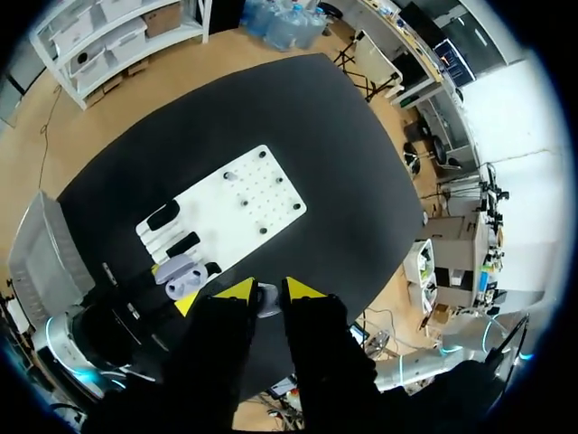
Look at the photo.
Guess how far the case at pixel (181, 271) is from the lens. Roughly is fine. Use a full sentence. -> Relative to the camera, the case at pixel (181, 271) sits at a depth of 0.16 metres.
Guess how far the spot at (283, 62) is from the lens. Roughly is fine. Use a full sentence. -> Relative to the camera, the spot at (283, 62) sits at a depth of 0.40 metres.
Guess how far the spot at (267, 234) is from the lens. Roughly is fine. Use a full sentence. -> Relative to the camera, the spot at (267, 234) sits at a depth of 0.35 metres.
